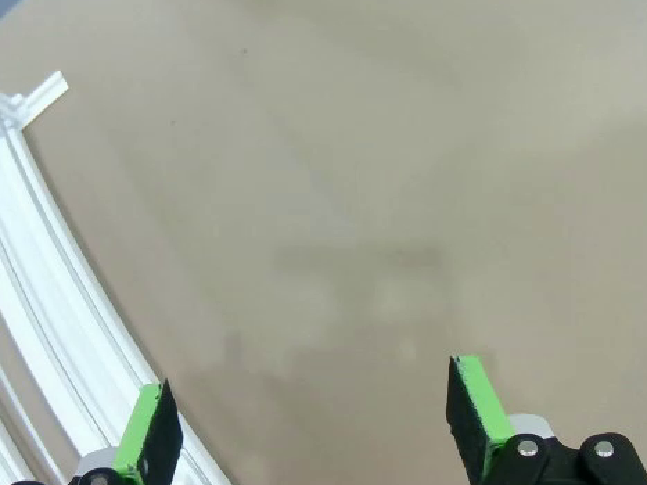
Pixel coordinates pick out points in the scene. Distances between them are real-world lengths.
The distance of pixel <402, 305> from pixel <283, 293> is about 5.9 centimetres.
Looking through the camera, pixel <90, 135> is about 26.8 centimetres away.
From where the picture was taken, pixel <283, 324> is about 24.8 centimetres away.
Taking depth into account, pixel <596, 313> and pixel <200, 302> are 20.6 centimetres apart.
The camera is separated from pixel <402, 305> by 24.4 centimetres.
The camera is separated from pixel <283, 293> by 25.0 centimetres.
